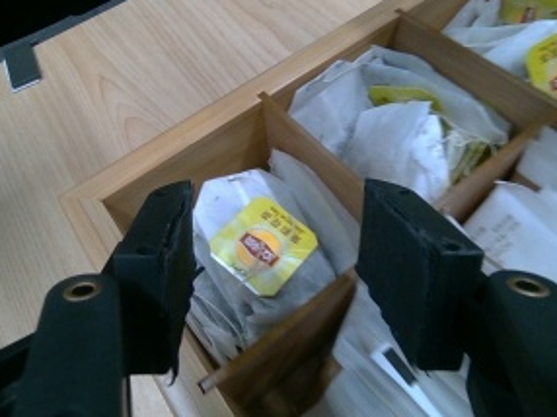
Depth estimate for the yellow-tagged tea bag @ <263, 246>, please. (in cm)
Close to 14.3 centimetres.
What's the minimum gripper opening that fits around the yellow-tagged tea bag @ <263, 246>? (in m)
That'd be about 0.027 metres.
